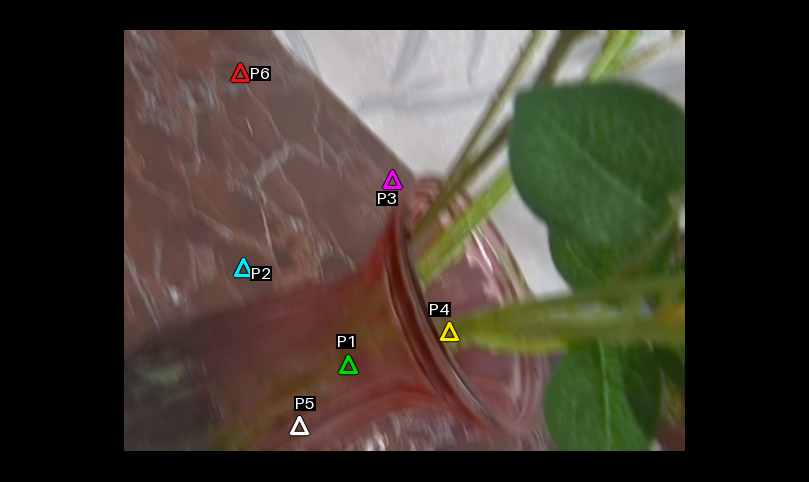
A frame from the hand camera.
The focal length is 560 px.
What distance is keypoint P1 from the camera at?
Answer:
22.5cm
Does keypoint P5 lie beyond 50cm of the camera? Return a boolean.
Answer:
false
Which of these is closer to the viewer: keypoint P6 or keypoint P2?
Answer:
keypoint P2
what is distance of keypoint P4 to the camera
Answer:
19.3cm
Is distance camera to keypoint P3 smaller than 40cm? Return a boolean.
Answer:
false
